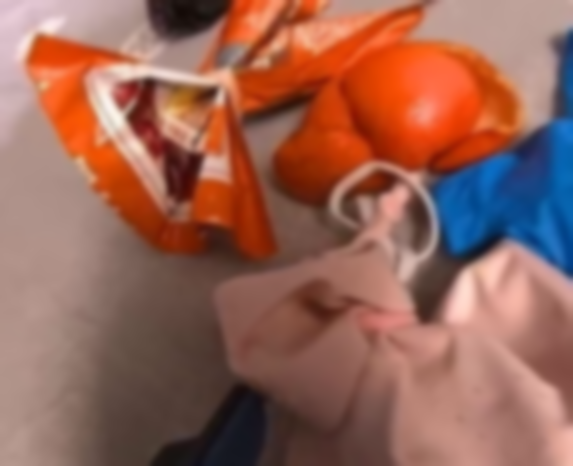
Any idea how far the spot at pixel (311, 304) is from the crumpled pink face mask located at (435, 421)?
About 3.7 cm apart.
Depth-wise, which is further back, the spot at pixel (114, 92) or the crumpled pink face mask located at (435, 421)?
That's the spot at pixel (114, 92).
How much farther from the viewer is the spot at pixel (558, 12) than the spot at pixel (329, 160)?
Around 2.8 cm deeper.
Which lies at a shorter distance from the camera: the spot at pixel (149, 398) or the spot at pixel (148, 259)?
The spot at pixel (149, 398) is in front.
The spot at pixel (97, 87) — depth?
That's 14.5 cm.
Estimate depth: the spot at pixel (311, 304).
11.3 cm from the camera.
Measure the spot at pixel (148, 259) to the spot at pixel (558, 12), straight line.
18.9 cm
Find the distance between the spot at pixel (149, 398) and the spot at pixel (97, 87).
Best guess: 9.4 cm.
